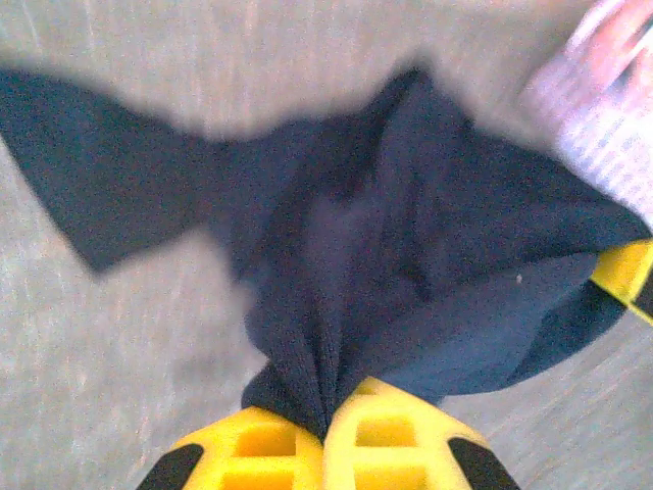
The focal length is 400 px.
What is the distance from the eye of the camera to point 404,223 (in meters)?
0.344

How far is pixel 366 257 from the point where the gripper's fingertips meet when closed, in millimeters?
235

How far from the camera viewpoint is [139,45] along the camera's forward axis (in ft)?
1.119

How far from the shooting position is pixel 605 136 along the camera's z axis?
407mm

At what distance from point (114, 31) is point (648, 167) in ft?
1.702

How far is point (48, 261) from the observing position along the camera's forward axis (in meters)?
0.289

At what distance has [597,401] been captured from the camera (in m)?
0.394

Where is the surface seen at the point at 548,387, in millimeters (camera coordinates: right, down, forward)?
(218, 136, 382)

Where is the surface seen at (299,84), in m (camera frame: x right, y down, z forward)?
(-0.021, -0.152, 0.376)

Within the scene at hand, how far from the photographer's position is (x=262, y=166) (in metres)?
0.342

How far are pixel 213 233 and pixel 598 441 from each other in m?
0.412

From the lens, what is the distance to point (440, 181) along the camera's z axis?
36.0 centimetres

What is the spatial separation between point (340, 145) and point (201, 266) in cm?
16.3

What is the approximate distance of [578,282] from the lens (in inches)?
9.41

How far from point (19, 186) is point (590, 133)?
0.524m

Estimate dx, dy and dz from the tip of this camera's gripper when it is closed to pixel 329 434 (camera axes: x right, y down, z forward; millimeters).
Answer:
(0, -4, -28)

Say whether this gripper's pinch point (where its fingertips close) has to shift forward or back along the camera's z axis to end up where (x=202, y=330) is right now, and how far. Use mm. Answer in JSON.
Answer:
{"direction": "forward", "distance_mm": 214}

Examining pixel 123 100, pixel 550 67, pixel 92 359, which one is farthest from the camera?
pixel 550 67

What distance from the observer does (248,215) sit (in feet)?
1.079

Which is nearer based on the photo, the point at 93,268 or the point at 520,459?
the point at 93,268

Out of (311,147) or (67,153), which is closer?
(67,153)

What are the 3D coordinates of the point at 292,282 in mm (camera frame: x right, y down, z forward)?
(-23, 28, 312)

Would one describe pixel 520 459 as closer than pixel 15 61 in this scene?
No

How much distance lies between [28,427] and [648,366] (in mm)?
564

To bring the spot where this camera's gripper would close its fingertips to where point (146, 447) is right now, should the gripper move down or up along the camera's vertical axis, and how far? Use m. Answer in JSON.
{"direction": "down", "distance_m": 0.108}

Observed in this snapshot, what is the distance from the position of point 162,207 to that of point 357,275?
0.162 meters

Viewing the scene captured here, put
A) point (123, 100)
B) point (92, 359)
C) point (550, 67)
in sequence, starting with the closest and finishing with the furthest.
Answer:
point (92, 359) → point (123, 100) → point (550, 67)
